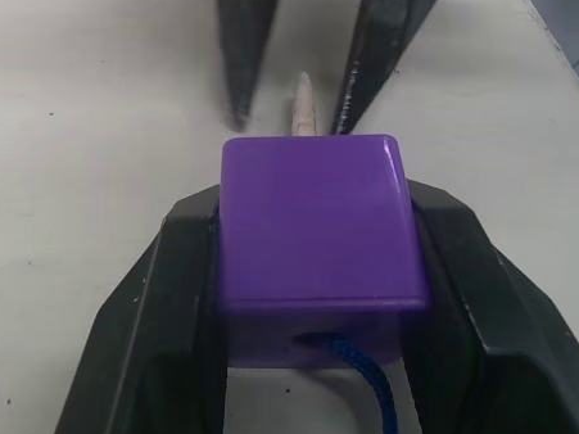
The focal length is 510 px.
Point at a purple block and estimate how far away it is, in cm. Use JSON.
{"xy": [319, 236], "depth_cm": 7.4}
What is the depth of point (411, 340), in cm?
7.5
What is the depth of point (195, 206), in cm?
8.1
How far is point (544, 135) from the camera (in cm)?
13.1
